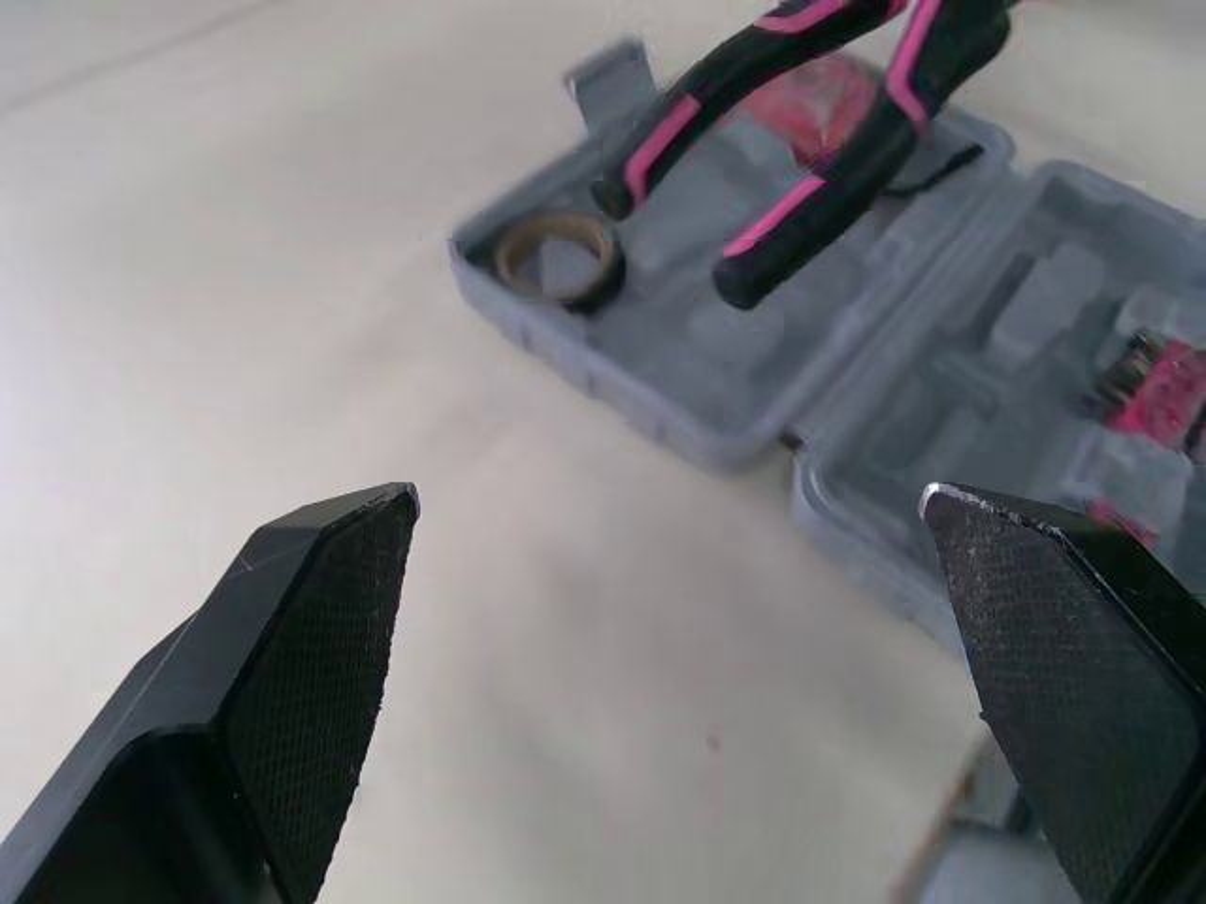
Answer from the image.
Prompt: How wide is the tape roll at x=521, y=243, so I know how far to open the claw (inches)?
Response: Approx. 1.6 inches

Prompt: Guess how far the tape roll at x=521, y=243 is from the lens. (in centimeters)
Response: Approx. 24.1 centimeters

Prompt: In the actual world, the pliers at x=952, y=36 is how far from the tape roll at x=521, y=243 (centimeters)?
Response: Approx. 13.3 centimeters

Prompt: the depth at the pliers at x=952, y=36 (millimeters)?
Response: Approx. 172 millimeters

